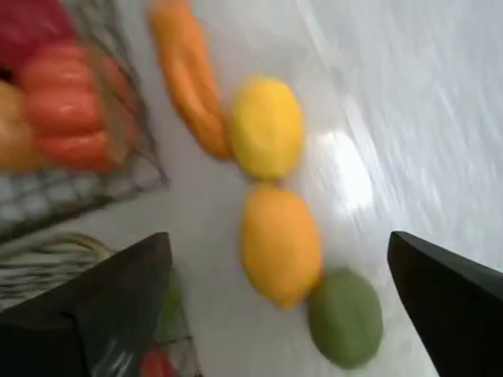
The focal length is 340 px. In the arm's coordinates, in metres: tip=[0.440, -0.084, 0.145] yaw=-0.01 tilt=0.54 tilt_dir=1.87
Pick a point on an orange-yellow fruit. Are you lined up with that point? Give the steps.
Orange-yellow fruit: pixel (280, 243)
Going straight down, the gripper lands at: (294, 244)
Error right in the image ~ -0.008 m
Error up in the image ~ 0.000 m
Image right, in the arm's axes = (cos(yaw), sin(yaw)) = (cos(-0.01), sin(-0.01)) = (1.000, -0.010)
Image up, in the arm's axes = (-sin(yaw), cos(yaw)) = (0.010, 1.000)
Move = error right * image right + error up * image up = -0.008 * (1.000, -0.010) + 0.000 * (0.010, 1.000) = (-0.008, 0.000) m
Target = tip + move = (0.440, -0.084) + (-0.008, 0.000) = (0.432, -0.084) m
Length of the move = sqrt((-0.008)**2 + 0.000**2) = 0.008 m
Lined up (within 0.02 m)? 0.008 < 0.02, so yes
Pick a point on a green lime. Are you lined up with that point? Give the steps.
Green lime: pixel (346, 316)
Going straight down, the gripper lands at: (294, 244)
Error right in the image ~ 0.030 m
Error up in the image ~ -0.045 m
Image right, in the arm's axes = (cos(yaw), sin(yaw)) = (cos(-0.01), sin(-0.01)) = (1.000, -0.010)
Image up, in the arm's axes = (-sin(yaw), cos(yaw)) = (0.010, 1.000)
Move = error right * image right + error up * image up = 0.030 * (1.000, -0.010) + (-0.045) * (0.010, 1.000) = (0.030, -0.045) m
Target = tip + move = (0.440, -0.084) + (0.030, -0.045) = (0.470, -0.129) m
Length of the move = sqrt(0.030**2 + (-0.045)**2) = 0.054 m
Lined up (within 0.02 m)? 0.054 >= 0.02, so no
